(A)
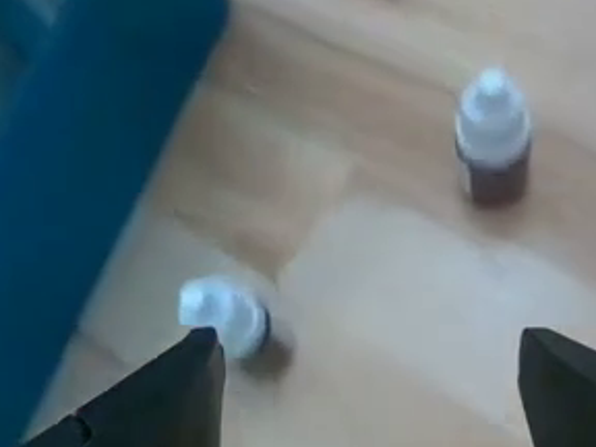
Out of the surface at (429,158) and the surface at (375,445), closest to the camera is the surface at (375,445).
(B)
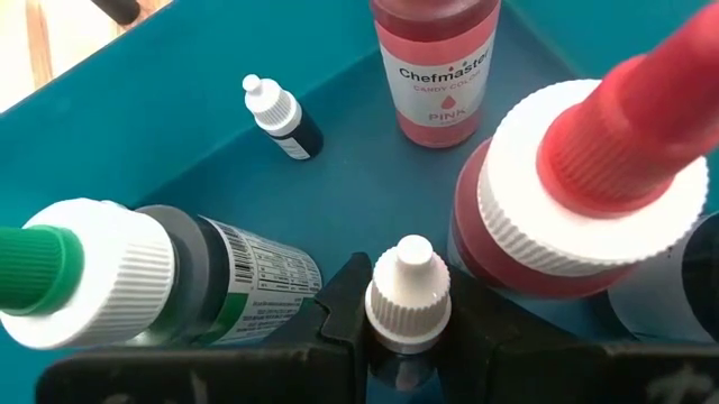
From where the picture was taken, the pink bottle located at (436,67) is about 10.1 cm away.
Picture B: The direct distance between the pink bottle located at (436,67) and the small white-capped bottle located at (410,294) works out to 6.6 cm.
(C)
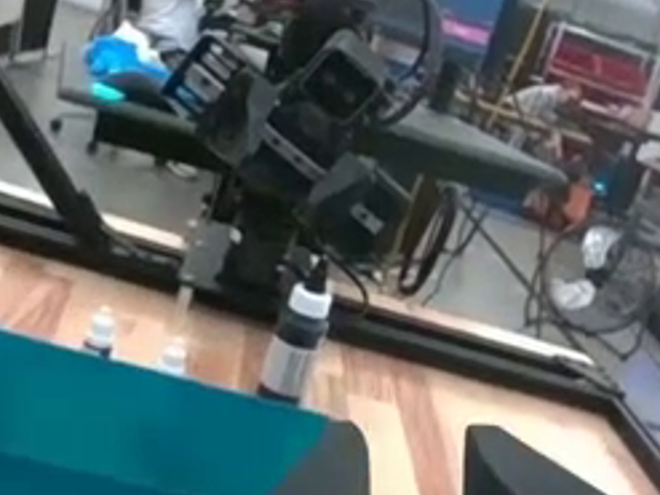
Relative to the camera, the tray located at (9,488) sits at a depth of 43.7 cm.
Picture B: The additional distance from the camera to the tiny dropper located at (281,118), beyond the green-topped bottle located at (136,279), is 7.3 cm.
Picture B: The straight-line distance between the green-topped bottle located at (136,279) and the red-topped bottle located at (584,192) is 7.1 cm.
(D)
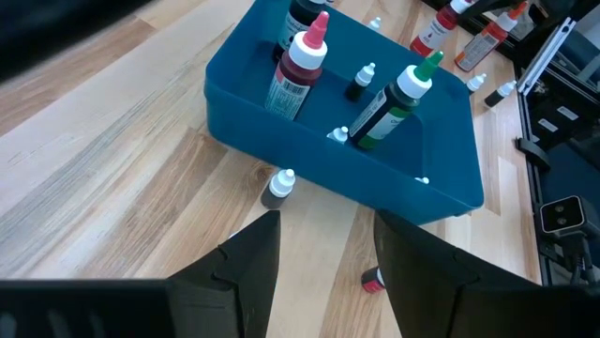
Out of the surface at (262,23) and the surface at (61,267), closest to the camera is the surface at (61,267).
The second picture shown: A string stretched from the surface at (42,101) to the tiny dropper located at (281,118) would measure 8.1 cm.
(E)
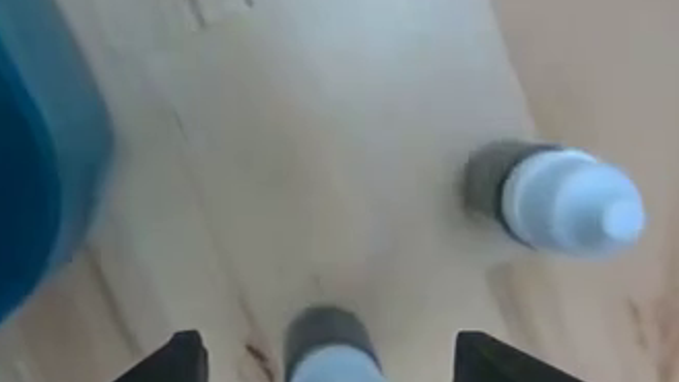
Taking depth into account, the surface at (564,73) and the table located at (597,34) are 1.0 cm apart.
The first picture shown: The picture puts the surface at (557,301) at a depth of 17.3 cm.
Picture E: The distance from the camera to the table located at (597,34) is 14.3 cm.
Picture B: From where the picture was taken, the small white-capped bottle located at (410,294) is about 6.7 cm away.
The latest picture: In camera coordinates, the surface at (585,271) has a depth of 14.8 cm.
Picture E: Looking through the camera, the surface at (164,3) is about 13.3 cm away.
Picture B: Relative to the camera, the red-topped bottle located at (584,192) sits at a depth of 4.4 cm.
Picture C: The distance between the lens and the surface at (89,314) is 67.2 cm.
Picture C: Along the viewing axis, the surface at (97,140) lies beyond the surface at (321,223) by 61.4 cm.
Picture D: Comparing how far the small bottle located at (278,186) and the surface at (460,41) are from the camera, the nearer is the small bottle located at (278,186).
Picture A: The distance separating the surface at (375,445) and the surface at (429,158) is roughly 8.4 cm.
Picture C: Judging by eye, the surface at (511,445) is 9.7 cm from the camera.
